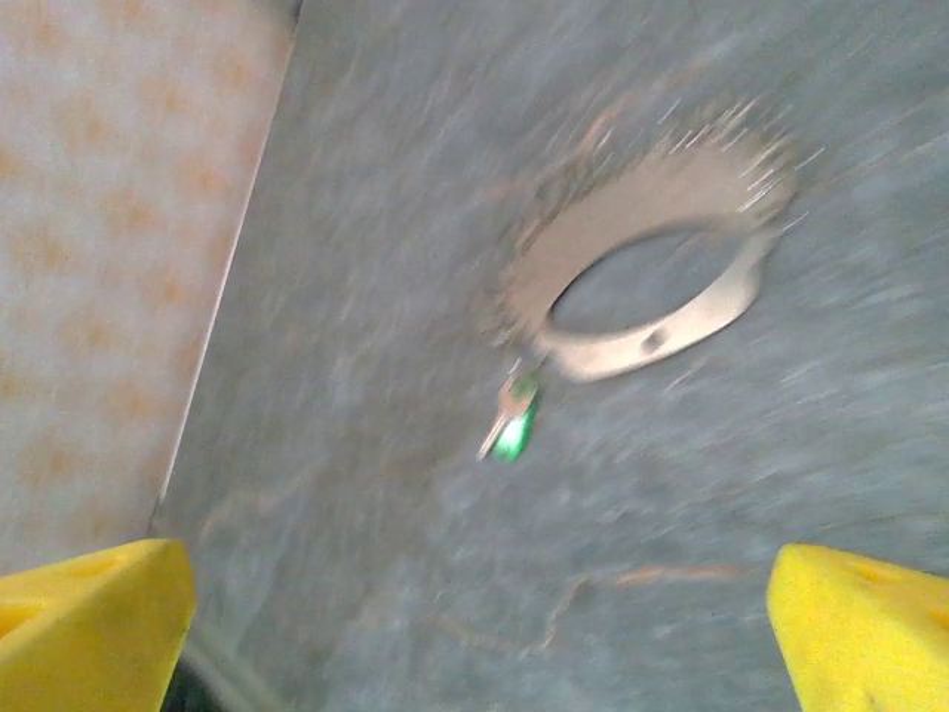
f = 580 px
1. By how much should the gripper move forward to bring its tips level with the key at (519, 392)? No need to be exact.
Only counting the approach direction, the key at (519, 392) is forward of the fingertip plane by 23 cm.
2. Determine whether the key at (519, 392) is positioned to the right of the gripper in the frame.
yes
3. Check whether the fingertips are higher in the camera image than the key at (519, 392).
No.
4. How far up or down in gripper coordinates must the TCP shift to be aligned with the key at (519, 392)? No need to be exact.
In the gripper's own frame, the vertical correction needed to align with the key at (519, 392) is 10 cm down.
